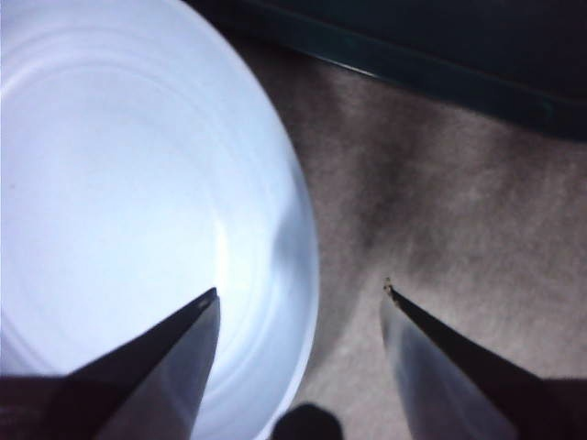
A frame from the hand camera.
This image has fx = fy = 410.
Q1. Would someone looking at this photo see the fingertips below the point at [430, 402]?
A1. No.

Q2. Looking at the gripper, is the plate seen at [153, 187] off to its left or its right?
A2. Confirmed: left.

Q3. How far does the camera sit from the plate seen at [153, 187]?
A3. Around 167 millimeters.

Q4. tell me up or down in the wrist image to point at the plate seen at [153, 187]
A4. Shift up.

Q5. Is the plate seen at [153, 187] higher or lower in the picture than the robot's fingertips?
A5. In the picture, the plate seen at [153, 187] appears higher than the robot's fingertips.

